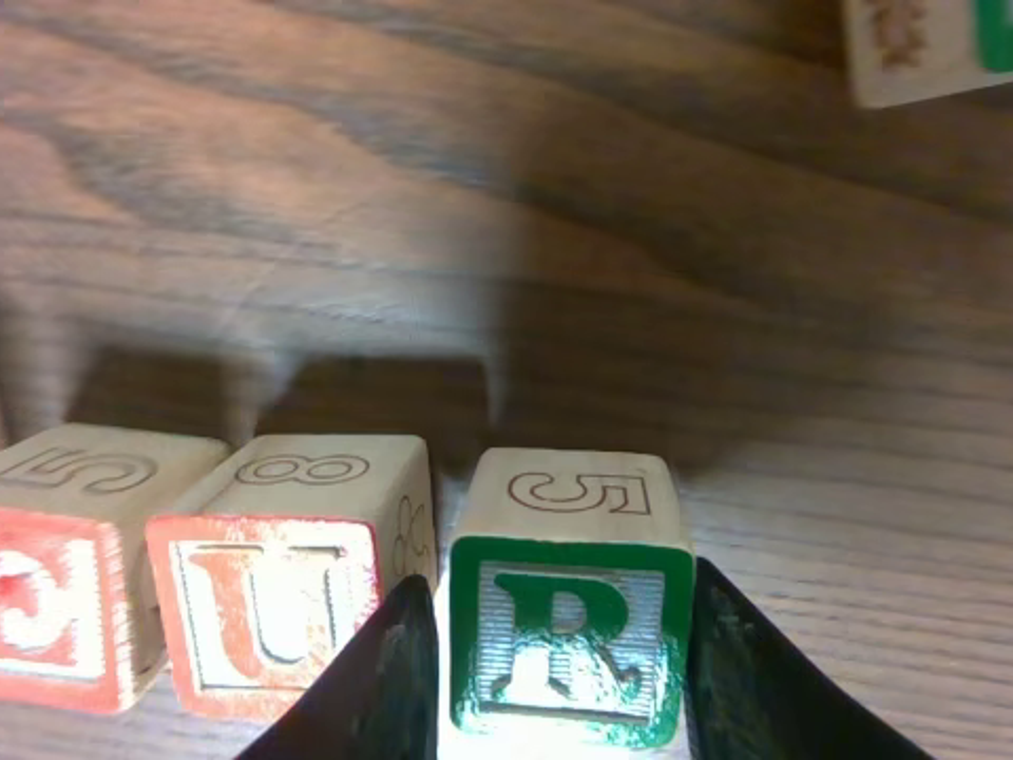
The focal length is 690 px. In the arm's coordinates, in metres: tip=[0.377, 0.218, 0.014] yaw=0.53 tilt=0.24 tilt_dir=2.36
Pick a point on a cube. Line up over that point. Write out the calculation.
Cube: pixel (570, 549)
Where the gripper would land: (536, 628)
Error right in the image ≈ 0.005 m
Error up in the image ≈ 0.016 m
Image right, in the arm's axes = (cos(yaw), sin(yaw)) = (cos(0.53), sin(0.53)) = (0.863, 0.506)
Image up, in the arm's axes = (-sin(yaw), cos(yaw)) = (-0.506, 0.863)
Move = error right × image right + error up × image up = 0.005 × (0.863, 0.506) + 0.016 × (-0.506, 0.863) = (-0.004, 0.016) m
New position = tip + move = (0.377, 0.218) + (-0.004, 0.016) = (0.373, 0.234) m
Distance to move = √((-0.004)² + 0.016²) = 0.016 m
Lined up before the move (within 0.02 m)? 0.016 < 0.02, so yes
